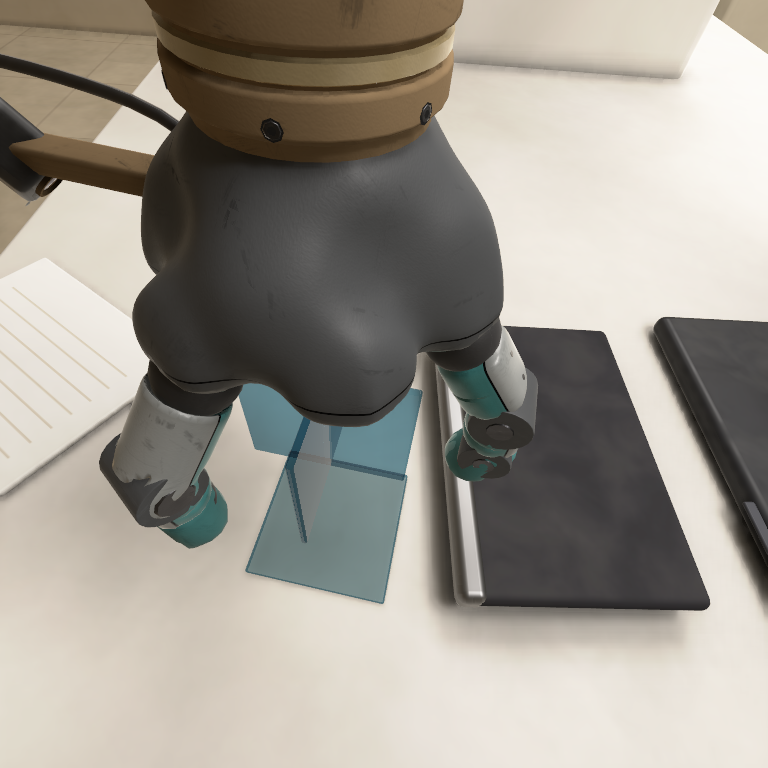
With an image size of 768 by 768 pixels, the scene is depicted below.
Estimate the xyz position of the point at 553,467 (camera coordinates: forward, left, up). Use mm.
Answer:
(311, -113, -56)

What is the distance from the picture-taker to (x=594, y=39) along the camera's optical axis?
2.634ft

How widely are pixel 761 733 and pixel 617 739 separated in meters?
0.080

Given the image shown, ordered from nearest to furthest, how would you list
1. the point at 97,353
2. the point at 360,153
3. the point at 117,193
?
the point at 360,153, the point at 97,353, the point at 117,193

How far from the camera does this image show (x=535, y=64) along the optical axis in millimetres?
833

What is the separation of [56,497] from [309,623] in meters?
0.186

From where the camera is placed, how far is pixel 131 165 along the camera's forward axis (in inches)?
5.05

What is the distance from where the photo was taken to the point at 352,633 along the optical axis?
26.7 cm

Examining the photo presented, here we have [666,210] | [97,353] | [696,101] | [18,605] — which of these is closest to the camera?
[18,605]

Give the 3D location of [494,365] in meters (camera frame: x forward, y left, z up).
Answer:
(0.142, -0.034, 0.006)

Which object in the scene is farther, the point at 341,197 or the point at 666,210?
the point at 666,210

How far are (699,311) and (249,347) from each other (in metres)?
0.497

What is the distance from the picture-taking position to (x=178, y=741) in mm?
232

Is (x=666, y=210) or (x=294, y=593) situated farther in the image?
(x=666, y=210)

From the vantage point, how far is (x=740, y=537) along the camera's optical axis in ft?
1.041

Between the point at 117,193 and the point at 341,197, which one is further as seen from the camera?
the point at 117,193

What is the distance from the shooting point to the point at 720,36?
1.035 m

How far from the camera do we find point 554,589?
26.3 cm

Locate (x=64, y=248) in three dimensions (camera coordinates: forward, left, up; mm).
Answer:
(456, 312, 132)

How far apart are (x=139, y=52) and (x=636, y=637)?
142.30 inches

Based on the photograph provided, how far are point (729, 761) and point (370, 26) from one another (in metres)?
0.353

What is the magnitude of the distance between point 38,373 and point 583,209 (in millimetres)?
579

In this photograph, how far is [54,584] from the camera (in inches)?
10.72
